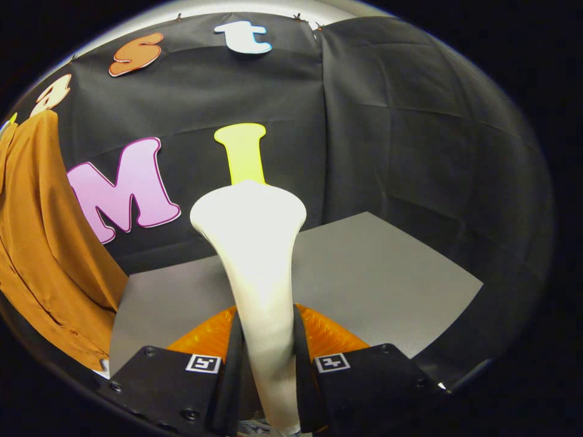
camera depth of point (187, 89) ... 45.5 centimetres
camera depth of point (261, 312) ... 10.7 centimetres
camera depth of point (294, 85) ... 63.2 centimetres
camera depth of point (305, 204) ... 89.2 centimetres
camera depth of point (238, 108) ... 57.7 centimetres
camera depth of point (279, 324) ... 10.6 centimetres
